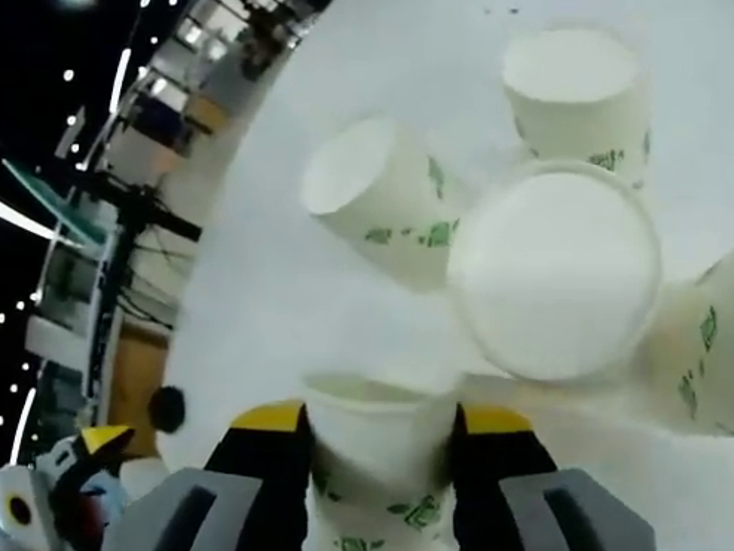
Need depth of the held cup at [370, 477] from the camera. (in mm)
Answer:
about 81 mm
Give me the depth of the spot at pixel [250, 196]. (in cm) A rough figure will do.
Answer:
about 39 cm
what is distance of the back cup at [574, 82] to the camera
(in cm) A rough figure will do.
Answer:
about 7 cm
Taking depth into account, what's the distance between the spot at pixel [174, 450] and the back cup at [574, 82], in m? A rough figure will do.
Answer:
about 0.53 m
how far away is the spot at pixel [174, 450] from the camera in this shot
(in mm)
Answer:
about 337 mm
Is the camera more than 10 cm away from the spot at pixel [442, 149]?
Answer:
yep
